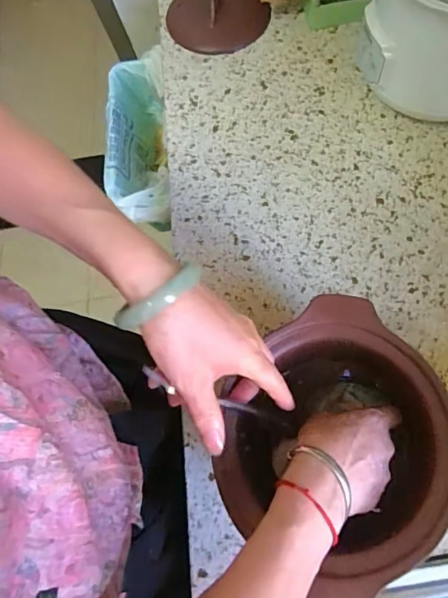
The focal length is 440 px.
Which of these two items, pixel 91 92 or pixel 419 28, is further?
pixel 91 92

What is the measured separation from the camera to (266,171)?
58.6 centimetres

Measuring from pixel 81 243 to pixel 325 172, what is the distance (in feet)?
1.264

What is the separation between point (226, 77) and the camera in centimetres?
64.2

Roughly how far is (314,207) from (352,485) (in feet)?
1.127

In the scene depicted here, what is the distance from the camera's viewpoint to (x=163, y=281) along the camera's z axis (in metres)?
0.289

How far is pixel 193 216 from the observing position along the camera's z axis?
22.97 inches

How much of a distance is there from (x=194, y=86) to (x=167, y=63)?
0.076 m

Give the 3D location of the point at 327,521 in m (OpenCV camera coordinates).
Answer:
(0.071, 0.146, 0.308)

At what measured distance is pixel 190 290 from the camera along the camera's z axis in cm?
29.3

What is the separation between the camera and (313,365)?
44.4cm

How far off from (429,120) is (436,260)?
8.14 inches

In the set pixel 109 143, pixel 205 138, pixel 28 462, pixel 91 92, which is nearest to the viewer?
pixel 28 462

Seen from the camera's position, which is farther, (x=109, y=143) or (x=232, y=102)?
(x=109, y=143)

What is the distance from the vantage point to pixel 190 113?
24.88 inches

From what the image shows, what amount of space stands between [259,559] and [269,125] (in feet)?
1.720

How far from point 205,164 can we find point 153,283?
14.44 inches

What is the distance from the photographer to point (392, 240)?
1.732 ft

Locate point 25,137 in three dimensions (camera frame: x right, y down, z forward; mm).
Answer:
(-134, -111, 302)

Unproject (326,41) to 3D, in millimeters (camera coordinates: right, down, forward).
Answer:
(161, -410, 634)

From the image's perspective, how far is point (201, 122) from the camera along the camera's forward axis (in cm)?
62.7

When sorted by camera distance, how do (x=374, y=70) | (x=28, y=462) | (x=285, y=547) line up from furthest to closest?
(x=374, y=70), (x=285, y=547), (x=28, y=462)

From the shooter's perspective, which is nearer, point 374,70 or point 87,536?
point 87,536
